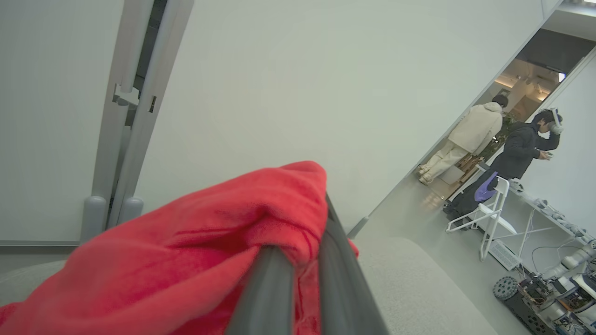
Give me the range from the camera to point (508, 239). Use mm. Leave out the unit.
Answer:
2521
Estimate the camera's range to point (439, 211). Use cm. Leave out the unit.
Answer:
294.8
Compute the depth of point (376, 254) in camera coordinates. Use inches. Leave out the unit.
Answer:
25.3
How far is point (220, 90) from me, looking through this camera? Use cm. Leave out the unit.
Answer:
46.6
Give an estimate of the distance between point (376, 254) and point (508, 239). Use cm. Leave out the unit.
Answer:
287.0
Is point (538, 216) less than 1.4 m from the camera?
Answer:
no
